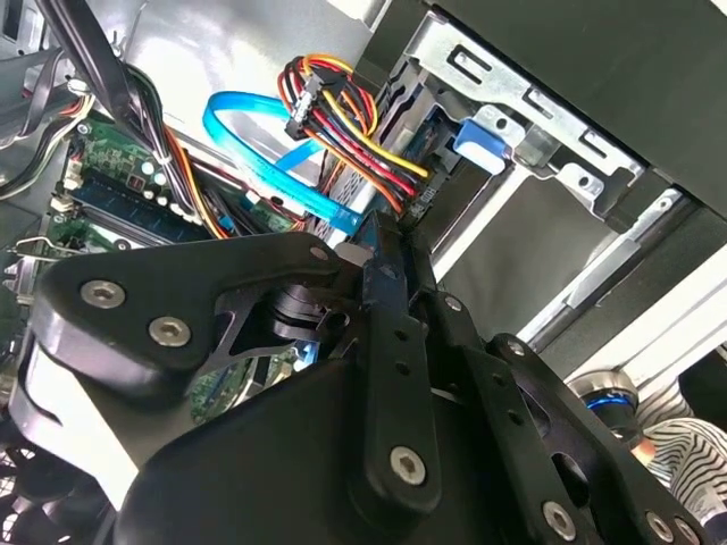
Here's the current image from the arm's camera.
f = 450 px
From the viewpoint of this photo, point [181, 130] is 29.7 centimetres away.
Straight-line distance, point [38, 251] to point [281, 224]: 17.4 centimetres.
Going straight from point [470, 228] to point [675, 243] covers 6.5 centimetres.
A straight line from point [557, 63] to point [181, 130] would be 25.2 centimetres long.
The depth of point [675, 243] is 14.4 centimetres.
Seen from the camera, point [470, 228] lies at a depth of 16.3 centimetres.
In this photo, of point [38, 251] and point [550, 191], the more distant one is point [38, 251].
